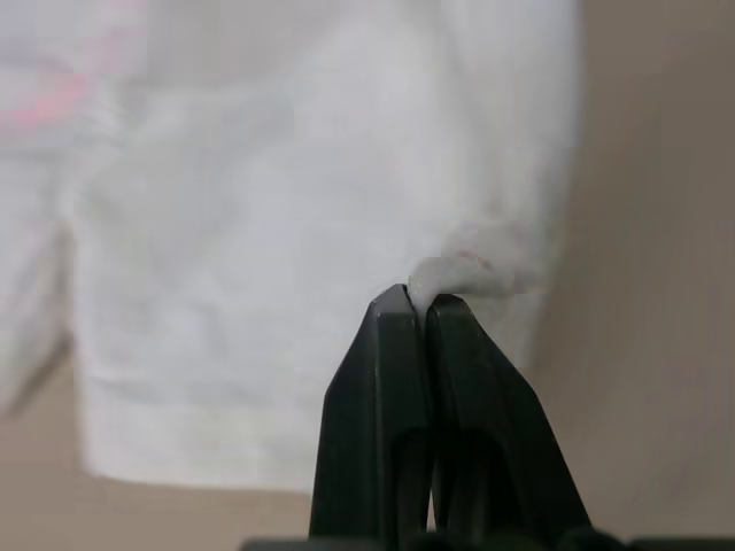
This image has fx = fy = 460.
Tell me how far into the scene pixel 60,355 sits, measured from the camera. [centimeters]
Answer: about 20.2 centimeters
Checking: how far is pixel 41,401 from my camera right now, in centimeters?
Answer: about 20.4 centimeters
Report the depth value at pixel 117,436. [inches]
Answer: about 7.2 inches
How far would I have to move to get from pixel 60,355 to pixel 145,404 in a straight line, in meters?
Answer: about 0.059 meters
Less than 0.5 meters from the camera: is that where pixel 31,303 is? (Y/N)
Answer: Y
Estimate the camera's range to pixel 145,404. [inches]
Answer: about 7.0 inches
